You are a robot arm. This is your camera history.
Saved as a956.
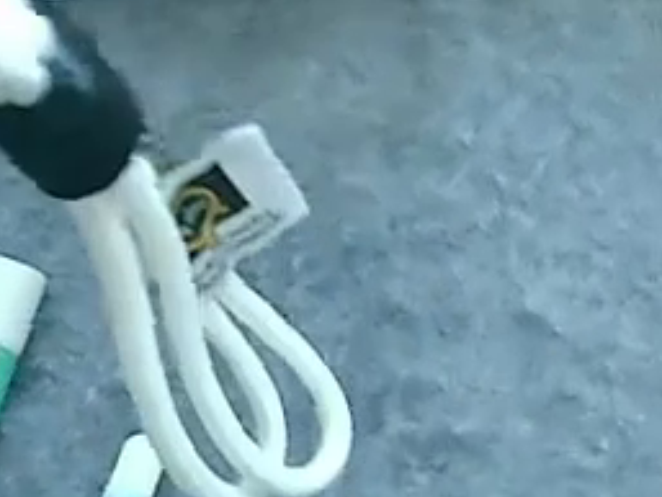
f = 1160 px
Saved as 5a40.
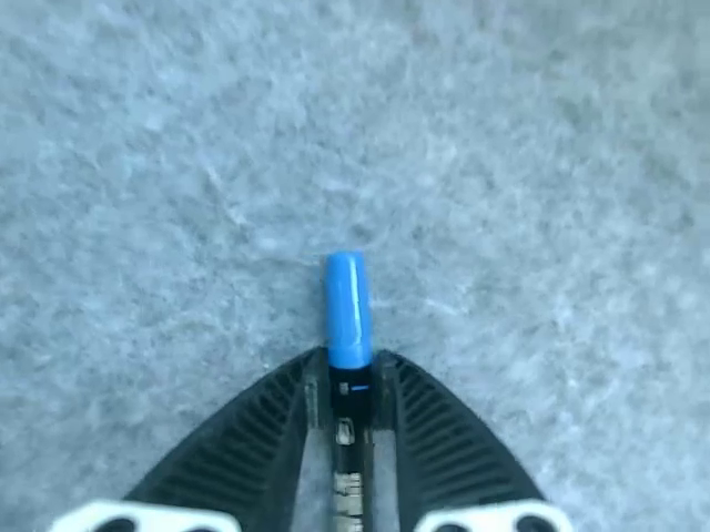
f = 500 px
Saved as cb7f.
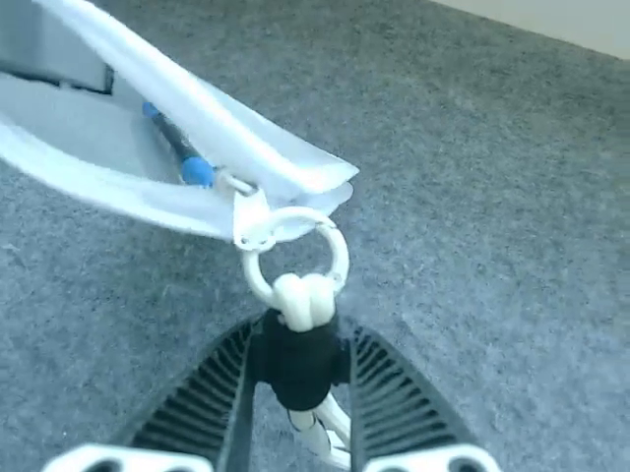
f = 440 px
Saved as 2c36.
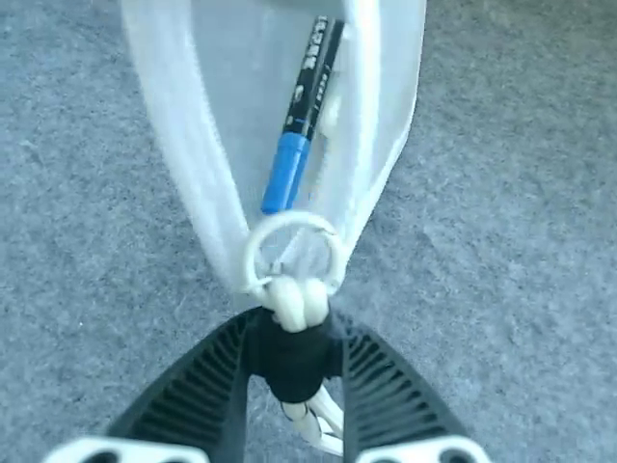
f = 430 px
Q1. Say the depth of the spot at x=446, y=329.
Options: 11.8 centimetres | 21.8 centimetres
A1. 21.8 centimetres

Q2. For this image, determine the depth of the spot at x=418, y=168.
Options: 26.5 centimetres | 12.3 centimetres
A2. 26.5 centimetres

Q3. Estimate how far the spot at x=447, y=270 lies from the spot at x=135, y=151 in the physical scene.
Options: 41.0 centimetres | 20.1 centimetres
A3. 20.1 centimetres

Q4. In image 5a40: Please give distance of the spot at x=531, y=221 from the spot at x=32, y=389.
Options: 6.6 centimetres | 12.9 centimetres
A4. 12.9 centimetres

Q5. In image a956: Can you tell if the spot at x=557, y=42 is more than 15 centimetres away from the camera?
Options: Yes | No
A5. Yes

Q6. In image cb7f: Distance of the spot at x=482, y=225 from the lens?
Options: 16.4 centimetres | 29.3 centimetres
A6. 29.3 centimetres

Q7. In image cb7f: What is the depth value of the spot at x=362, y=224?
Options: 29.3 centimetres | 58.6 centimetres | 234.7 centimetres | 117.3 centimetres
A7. 29.3 centimetres

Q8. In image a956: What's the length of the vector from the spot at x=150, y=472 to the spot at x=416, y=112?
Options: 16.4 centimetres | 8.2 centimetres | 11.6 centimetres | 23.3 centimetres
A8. 11.6 centimetres

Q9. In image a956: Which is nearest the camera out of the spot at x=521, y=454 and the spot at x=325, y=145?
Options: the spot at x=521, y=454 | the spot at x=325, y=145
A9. the spot at x=521, y=454

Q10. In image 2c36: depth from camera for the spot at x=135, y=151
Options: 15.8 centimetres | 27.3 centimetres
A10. 27.3 centimetres

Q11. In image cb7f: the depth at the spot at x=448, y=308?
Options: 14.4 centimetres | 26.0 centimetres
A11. 26.0 centimetres

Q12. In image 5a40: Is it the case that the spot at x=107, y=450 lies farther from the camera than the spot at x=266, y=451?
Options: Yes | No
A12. Yes

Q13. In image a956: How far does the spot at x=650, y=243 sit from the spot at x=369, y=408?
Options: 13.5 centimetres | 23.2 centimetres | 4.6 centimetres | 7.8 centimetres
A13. 7.8 centimetres

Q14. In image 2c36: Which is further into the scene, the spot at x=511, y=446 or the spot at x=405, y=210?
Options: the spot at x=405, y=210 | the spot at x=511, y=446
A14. the spot at x=405, y=210

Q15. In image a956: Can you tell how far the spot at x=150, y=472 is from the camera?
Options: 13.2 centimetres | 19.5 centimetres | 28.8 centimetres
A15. 28.8 centimetres

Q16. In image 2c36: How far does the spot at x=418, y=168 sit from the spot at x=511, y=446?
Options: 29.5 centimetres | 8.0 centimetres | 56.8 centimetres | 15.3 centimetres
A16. 15.3 centimetres

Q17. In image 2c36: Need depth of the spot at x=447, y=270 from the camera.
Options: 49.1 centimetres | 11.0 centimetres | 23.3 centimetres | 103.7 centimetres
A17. 23.3 centimetres

